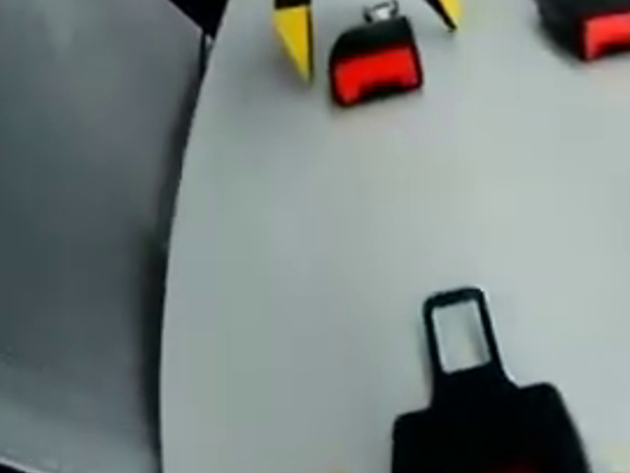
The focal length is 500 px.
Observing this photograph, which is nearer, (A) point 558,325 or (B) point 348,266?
(A) point 558,325

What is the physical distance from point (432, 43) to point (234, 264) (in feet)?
0.629

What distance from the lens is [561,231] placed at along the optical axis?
16.7 cm

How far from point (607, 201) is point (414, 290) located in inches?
3.32

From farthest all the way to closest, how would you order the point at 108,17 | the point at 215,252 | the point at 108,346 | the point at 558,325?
the point at 108,17 > the point at 215,252 > the point at 108,346 > the point at 558,325

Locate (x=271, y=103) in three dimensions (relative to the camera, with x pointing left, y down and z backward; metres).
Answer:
(0.031, -0.085, -0.312)

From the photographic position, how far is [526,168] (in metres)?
0.195

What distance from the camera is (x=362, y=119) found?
261 mm

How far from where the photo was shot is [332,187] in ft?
0.759

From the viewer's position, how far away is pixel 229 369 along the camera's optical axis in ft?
0.606

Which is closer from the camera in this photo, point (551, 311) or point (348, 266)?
point (551, 311)

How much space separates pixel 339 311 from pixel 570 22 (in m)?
0.193

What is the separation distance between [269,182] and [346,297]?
0.092 meters

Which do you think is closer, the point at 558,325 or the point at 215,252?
the point at 558,325

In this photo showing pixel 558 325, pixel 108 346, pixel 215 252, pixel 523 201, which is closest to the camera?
pixel 558 325

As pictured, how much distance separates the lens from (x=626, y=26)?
0.207 meters

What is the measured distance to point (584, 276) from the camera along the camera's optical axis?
0.151 metres

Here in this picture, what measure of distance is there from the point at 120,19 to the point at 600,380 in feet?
1.382

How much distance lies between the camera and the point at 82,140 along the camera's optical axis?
276 millimetres

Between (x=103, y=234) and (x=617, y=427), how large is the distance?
0.251 m

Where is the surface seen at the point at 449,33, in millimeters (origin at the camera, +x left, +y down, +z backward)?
(-82, -136, -301)

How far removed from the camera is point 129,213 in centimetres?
28.2

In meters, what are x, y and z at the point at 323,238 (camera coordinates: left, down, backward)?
(-0.003, 0.001, -0.211)
